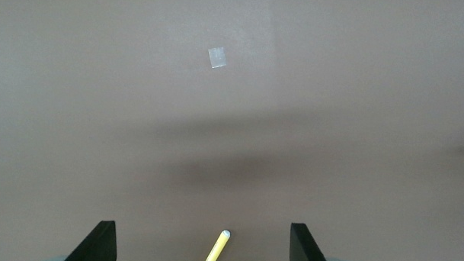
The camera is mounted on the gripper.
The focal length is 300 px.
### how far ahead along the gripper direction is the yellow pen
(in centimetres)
33.1

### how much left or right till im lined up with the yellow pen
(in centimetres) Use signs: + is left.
-1.3

